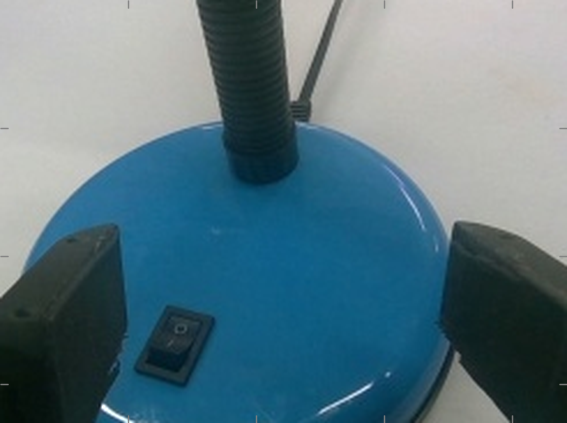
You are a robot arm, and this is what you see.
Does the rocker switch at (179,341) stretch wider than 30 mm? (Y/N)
N
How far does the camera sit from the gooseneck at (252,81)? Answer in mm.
Approximately 143 mm
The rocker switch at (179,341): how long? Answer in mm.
Approximately 21 mm
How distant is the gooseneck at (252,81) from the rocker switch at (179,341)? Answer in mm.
Approximately 76 mm
